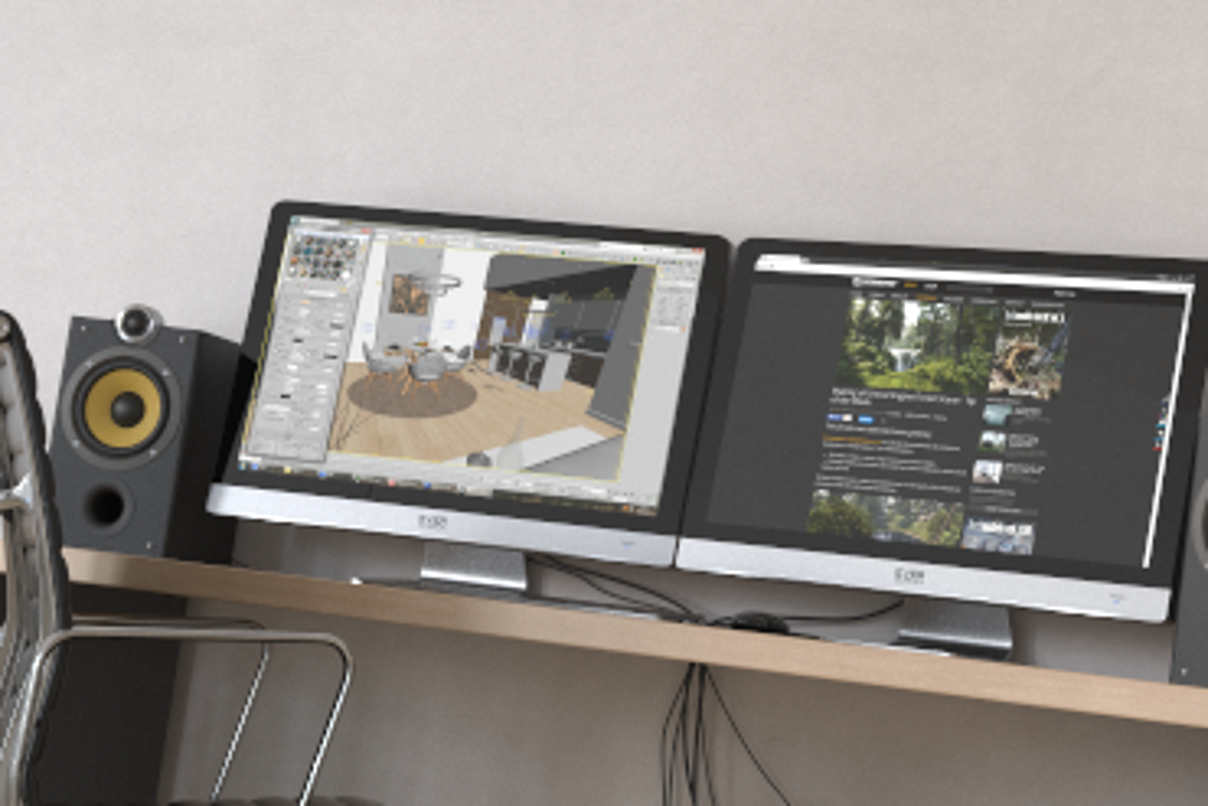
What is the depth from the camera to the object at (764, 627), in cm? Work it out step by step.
Edge pixels: (676, 622), (878, 640)
Physical span parallel to the image plane ≈ 24.5 cm
Apparent span = √((878 - 676)² + (640 - 622)²) = 203 px
Focal length ≈ 2900 px
Depth = focal length × physical span / apparent span = 2900 × 24.5 / 203 = 350.0 cm
